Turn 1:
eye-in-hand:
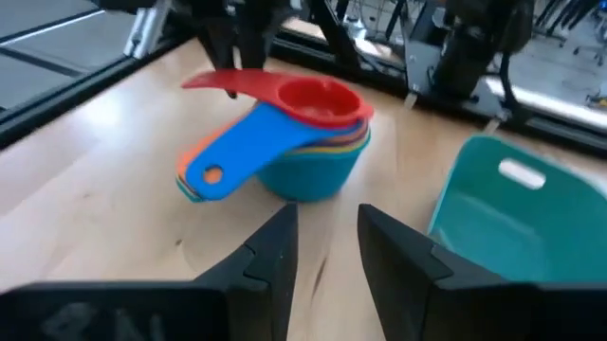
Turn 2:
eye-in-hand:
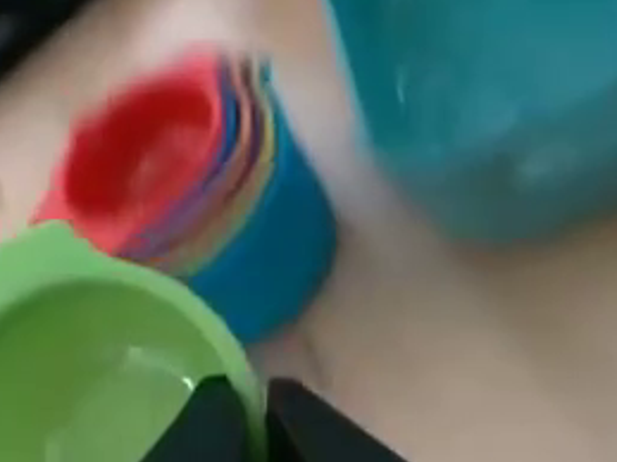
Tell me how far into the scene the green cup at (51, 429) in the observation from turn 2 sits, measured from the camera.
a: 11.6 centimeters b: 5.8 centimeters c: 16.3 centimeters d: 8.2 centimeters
a
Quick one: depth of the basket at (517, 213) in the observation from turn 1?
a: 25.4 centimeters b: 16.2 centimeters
a
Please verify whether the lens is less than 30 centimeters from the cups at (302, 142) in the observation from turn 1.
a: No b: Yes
b
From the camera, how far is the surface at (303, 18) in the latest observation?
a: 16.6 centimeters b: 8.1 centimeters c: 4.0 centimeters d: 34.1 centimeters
d
